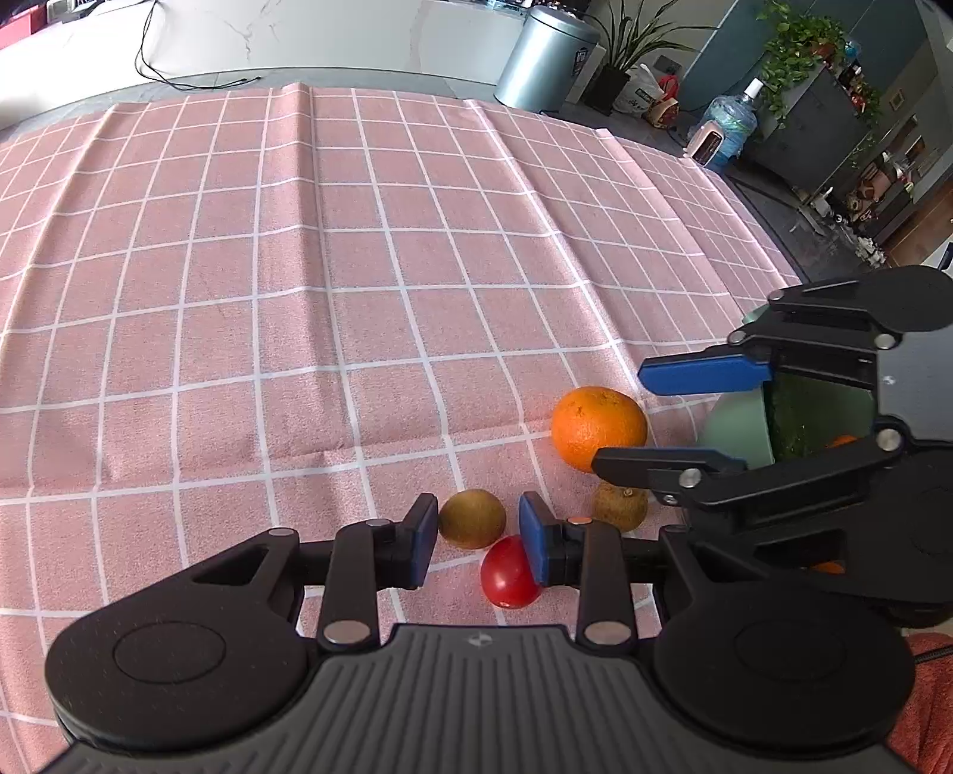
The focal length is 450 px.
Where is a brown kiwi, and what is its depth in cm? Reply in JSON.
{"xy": [473, 518], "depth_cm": 15.6}
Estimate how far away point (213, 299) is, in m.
0.18
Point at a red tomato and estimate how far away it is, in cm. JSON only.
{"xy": [507, 574], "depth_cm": 15.1}
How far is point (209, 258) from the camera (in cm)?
19.3
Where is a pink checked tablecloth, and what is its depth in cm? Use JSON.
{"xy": [297, 297], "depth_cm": 19.8}
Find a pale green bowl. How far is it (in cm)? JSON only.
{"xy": [735, 429], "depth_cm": 16.8}
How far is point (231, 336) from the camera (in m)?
0.18
